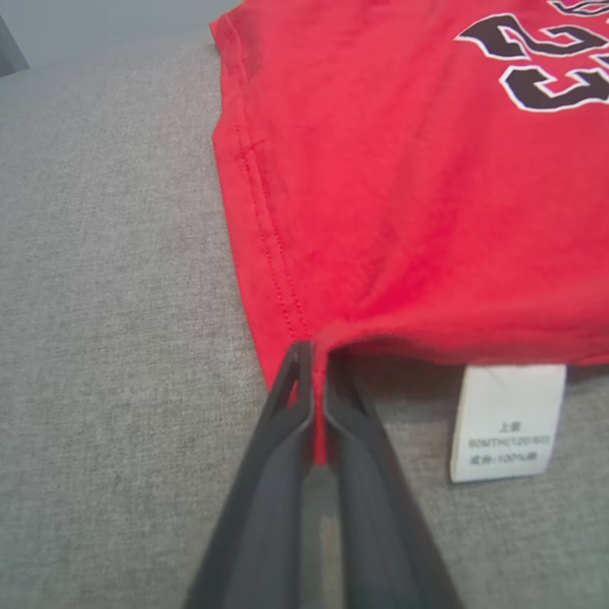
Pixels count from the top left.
What would the coordinates of the white care label be in the camera's reference frame (x right, y down, z forward), in inches?
(1.9, 0.7, 4.1)
